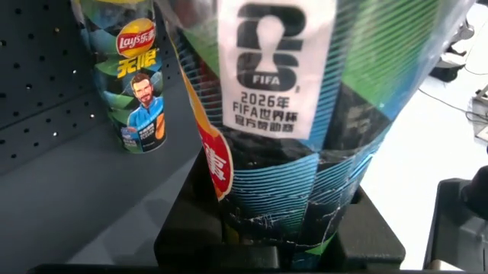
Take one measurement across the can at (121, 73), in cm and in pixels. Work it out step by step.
Real size: about 7.0 cm
Edge pixels: (94, 78), (161, 67)
Size in the image = sqrt((161 - 94)^2 + (78 - 67)^2) = 68 px
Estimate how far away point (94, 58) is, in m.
0.238
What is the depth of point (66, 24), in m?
0.279
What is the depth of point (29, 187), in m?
0.281
